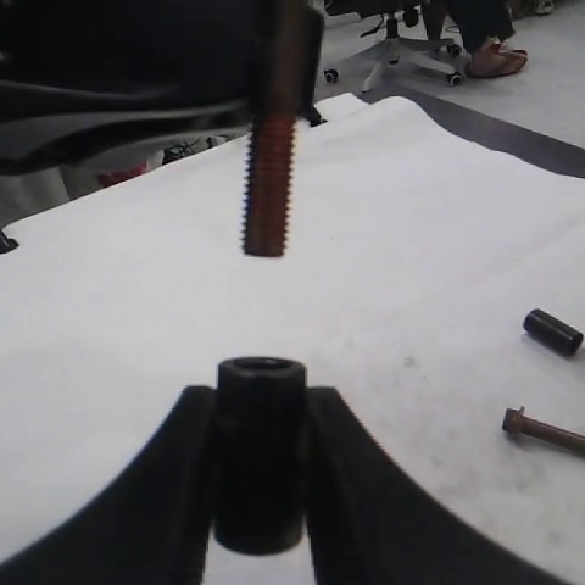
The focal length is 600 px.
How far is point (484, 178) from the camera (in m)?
0.597
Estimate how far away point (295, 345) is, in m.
0.457
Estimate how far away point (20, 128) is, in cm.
12.7
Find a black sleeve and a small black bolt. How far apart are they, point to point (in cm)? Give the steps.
Black sleeve: pixel (260, 457), depth ≈ 10.7 cm
Small black bolt: pixel (0, 235), depth ≈ 66.5 cm
Difference in the image plane ≈ 29.6 cm
Depth difference = 66.5 - 10.7 = 55.8 cm
Total distance = √(difference in the image plane² + depth difference²) = √(29.6² + 55.8²) = 63.2 cm
